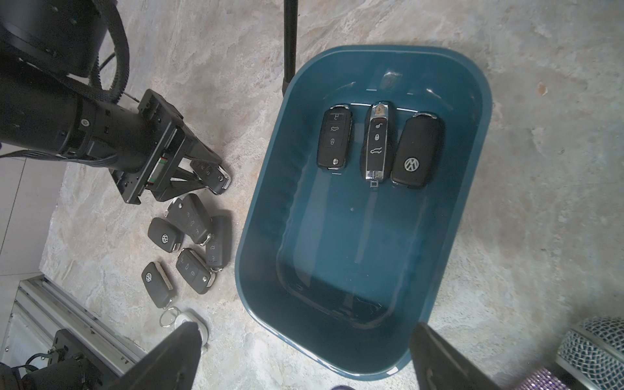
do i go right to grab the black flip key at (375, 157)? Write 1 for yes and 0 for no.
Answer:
1
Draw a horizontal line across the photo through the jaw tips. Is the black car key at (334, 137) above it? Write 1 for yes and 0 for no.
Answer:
1
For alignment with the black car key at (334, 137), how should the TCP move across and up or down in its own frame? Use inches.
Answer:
Right 1.3 inches, then up 1.6 inches
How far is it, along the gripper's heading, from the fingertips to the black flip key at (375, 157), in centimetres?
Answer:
15.3 centimetres
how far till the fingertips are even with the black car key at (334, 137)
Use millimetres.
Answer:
184 millimetres
